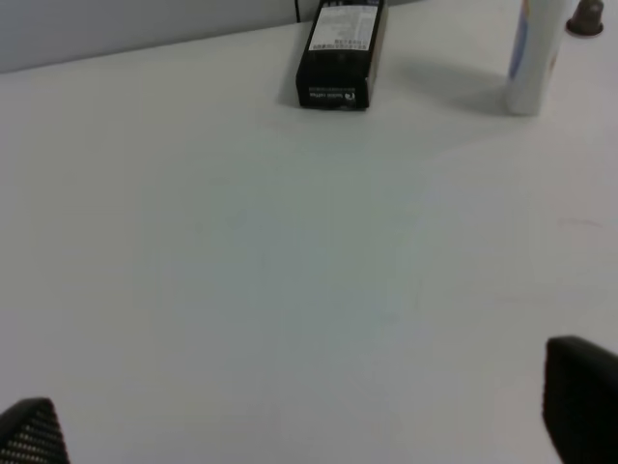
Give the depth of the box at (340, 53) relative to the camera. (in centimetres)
50.1 cm
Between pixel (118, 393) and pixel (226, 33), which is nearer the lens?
pixel (118, 393)
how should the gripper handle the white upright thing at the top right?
Approach slowly and grip it gently from the sides, since it's standing upright and could tip over.
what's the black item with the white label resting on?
It's resting on the pale tabletop, near the back edge.
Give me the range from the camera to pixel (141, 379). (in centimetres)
36.8 cm
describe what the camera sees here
A mostly empty pale tabletop with a black labelled box at the back, a white upright object and a small dark brown item at the top right, and dark gripper tips at the lower corners.
